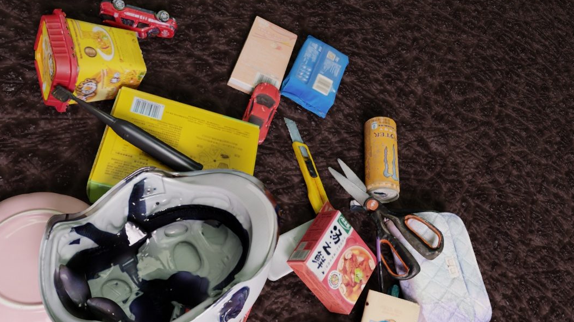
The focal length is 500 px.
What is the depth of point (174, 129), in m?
0.676
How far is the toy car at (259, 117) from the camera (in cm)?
81.6
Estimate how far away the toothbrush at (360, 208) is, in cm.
85.8
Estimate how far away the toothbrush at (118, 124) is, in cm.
64.9
